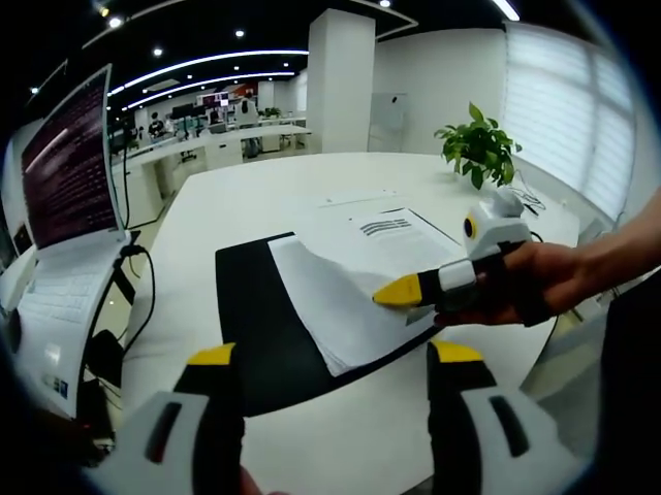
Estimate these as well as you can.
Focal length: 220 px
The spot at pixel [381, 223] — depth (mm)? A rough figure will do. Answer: 481mm
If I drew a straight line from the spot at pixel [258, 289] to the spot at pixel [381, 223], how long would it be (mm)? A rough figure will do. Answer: 301mm
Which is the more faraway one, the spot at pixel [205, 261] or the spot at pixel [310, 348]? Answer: the spot at pixel [205, 261]
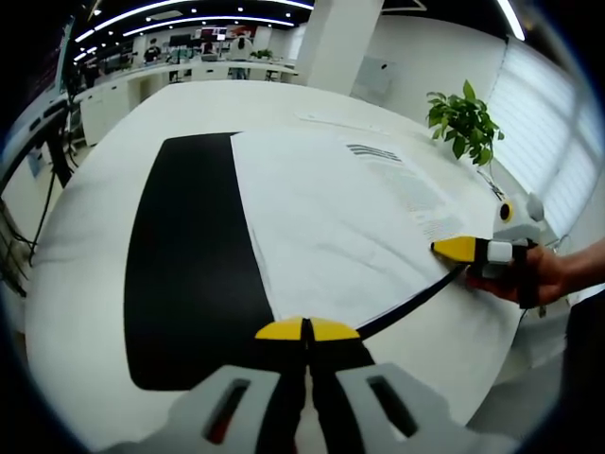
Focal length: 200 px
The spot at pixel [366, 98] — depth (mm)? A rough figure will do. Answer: 2814mm
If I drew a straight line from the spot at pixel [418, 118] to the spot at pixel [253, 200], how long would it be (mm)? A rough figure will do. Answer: 2900mm
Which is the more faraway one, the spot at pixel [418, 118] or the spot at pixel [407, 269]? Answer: the spot at pixel [418, 118]
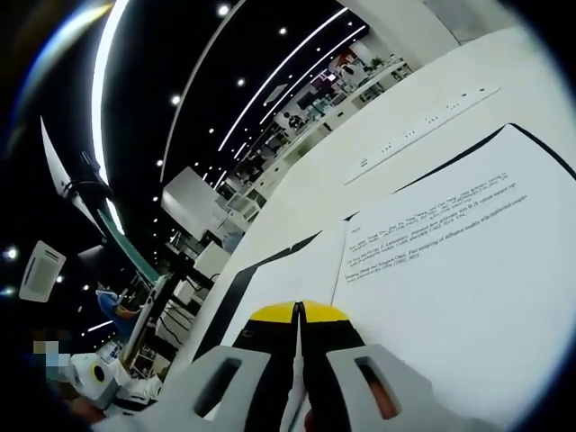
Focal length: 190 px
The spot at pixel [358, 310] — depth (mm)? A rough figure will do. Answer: 99mm
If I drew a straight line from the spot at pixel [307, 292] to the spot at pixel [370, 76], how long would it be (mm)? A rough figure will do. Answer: 4781mm
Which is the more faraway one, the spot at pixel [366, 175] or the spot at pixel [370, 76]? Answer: the spot at pixel [370, 76]
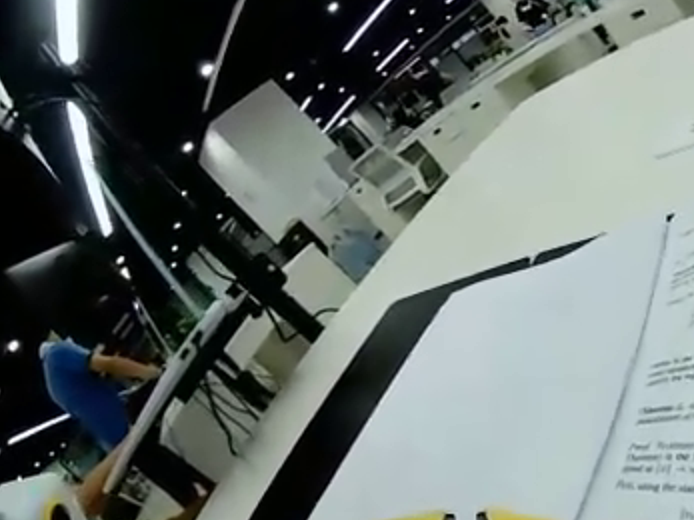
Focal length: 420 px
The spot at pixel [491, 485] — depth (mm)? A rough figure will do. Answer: 139mm
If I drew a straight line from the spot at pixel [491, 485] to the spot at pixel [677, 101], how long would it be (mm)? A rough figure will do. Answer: 372mm
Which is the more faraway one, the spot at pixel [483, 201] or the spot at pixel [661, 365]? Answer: the spot at pixel [483, 201]
